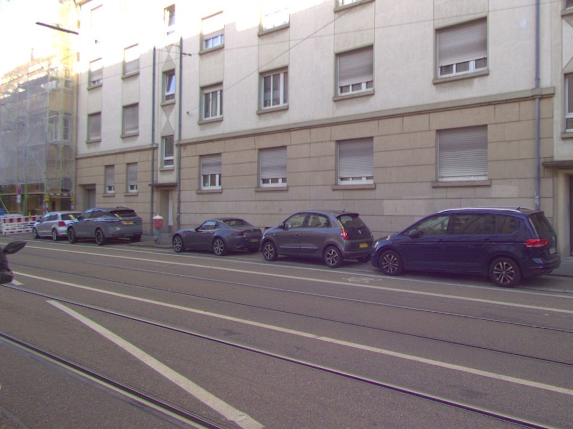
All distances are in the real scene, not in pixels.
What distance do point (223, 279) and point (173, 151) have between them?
15640mm

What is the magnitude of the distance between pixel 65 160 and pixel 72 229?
10.5 m

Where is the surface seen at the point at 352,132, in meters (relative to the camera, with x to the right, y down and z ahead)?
(2.42, -2.89, 17.44)

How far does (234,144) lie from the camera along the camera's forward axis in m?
21.9

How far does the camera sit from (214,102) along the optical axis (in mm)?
23777

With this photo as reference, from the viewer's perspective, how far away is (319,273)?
12.4 m

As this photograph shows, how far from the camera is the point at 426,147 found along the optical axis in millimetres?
15443

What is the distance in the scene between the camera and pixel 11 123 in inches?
1374

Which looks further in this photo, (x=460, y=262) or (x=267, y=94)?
(x=267, y=94)

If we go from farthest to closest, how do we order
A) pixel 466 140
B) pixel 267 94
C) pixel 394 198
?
pixel 267 94, pixel 394 198, pixel 466 140

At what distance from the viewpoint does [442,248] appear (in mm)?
10840

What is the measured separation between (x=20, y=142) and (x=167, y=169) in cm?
1410

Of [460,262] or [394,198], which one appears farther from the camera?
[394,198]

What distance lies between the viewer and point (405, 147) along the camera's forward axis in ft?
52.3

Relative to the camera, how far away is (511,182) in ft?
44.5

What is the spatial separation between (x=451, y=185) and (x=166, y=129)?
15971 mm

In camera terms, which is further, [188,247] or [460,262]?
[188,247]

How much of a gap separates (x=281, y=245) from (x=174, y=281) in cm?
464

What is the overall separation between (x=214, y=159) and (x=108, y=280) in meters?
13.0

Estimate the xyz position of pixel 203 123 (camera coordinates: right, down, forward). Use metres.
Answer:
(-3.83, -4.16, 23.34)

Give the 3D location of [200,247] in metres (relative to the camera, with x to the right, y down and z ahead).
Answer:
(-2.95, 1.09, 17.39)

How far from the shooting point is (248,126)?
2131 cm

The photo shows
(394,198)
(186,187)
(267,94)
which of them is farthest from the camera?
(186,187)
